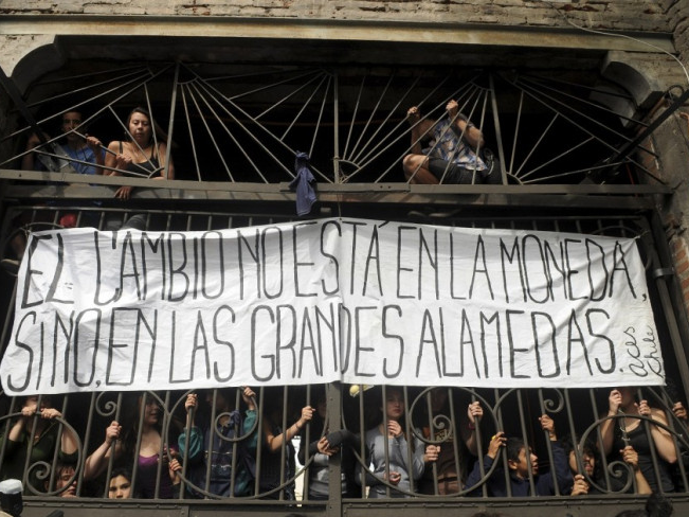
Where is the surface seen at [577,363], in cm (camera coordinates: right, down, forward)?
(152, 69, 422)

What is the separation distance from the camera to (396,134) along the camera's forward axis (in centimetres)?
609

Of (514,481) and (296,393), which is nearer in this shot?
(514,481)

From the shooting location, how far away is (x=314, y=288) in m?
4.29

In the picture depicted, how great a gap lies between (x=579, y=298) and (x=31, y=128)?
4.14 metres

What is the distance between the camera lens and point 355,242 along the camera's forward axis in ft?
14.6

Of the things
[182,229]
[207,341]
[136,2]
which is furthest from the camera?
[182,229]

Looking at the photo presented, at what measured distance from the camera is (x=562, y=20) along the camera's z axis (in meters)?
5.02

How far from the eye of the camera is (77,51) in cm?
486

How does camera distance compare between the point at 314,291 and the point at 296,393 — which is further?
the point at 296,393

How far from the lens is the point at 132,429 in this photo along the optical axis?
14.8ft

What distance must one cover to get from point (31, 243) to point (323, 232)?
2.01 meters

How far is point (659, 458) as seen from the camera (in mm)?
4111

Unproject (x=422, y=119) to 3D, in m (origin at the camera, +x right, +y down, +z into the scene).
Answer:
(0.60, -1.07, 4.92)

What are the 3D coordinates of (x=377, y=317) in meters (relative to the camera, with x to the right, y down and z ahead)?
(0.22, 0.39, 4.22)

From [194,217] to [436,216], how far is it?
223 centimetres

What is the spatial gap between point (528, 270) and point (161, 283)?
2542 mm

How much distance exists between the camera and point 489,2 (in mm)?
5069

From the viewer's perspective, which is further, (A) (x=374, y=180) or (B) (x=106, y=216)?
(A) (x=374, y=180)

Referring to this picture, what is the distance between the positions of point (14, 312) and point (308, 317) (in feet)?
6.54

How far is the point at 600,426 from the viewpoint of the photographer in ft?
13.6

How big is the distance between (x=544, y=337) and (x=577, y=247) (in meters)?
0.76

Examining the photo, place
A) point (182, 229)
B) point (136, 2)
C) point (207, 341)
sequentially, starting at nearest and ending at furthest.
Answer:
point (207, 341) → point (136, 2) → point (182, 229)
